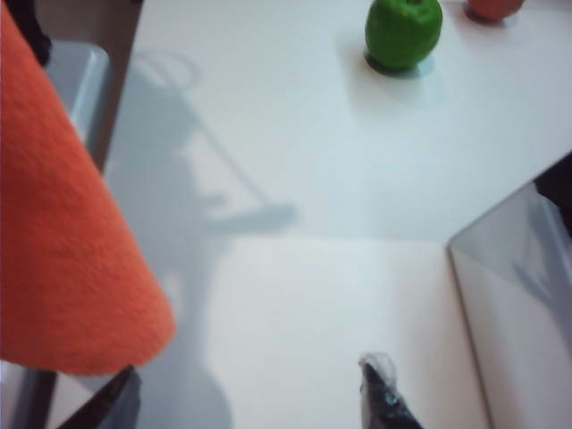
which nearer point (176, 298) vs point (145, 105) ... point (176, 298)
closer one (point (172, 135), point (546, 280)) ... point (546, 280)
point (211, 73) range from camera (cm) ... 43.1
